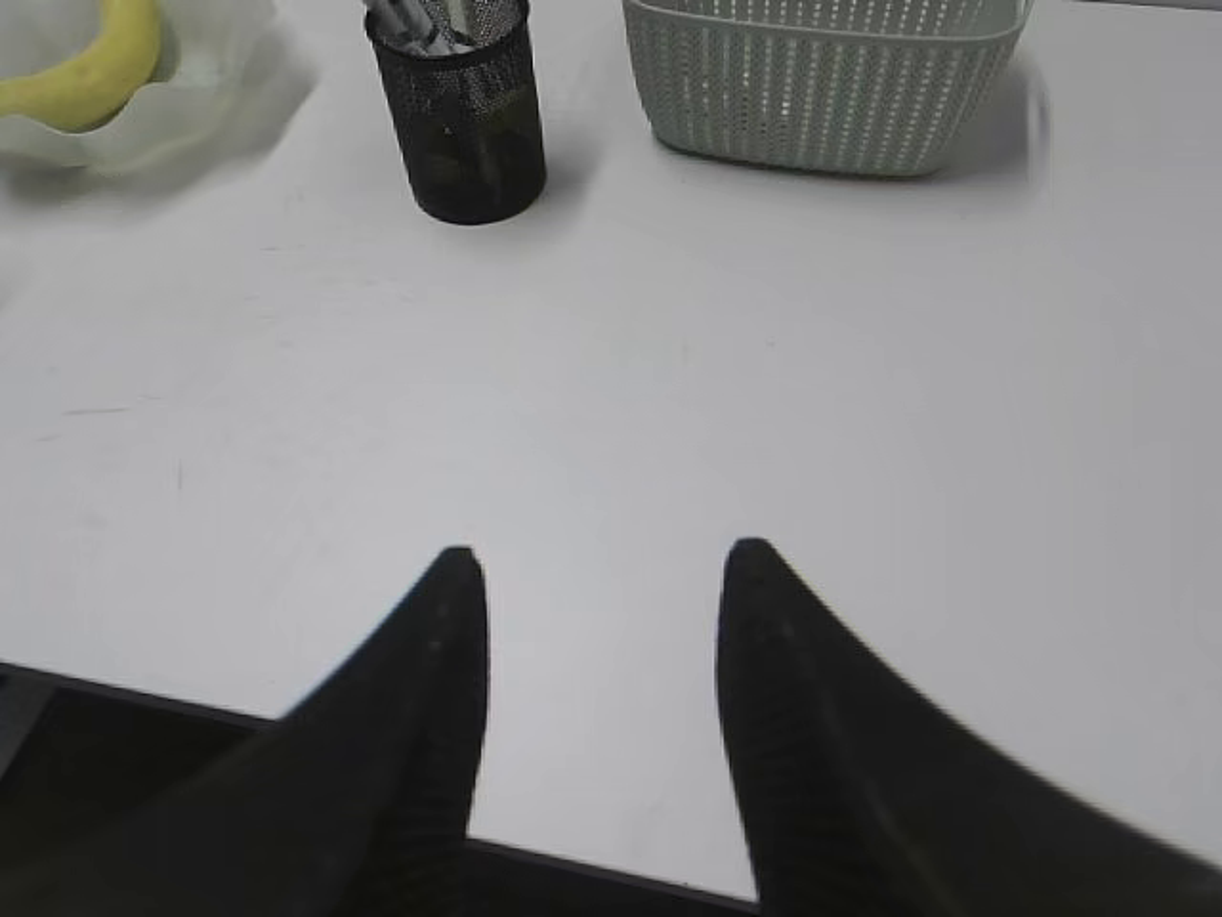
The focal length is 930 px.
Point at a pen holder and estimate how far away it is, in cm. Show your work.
Location: (464, 109)
Edge pixels: (394, 118), (537, 103)
Size in pixels = √((537 - 394)² + (118 - 103)²) = 144 px
Physical size ≈ 7.1 cm
Distance from the camera = focal length × physical size / size in pixels = 930 × 7.1 / 144 = 45.9 cm
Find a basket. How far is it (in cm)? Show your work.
Location: (863, 86)
Edge pixels: (638, 87), (988, 87)
Size in pixels = 988 - 638 = 350 px
Physical size ≈ 17.4 cm
Distance from the camera = focal length × physical size / size in pixels = 930 × 17.4 / 350 = 46.2 cm
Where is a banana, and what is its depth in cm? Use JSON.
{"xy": [79, 94], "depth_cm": 52.3}
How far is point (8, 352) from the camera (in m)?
0.461
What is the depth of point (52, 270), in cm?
49.6
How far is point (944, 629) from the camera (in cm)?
34.4
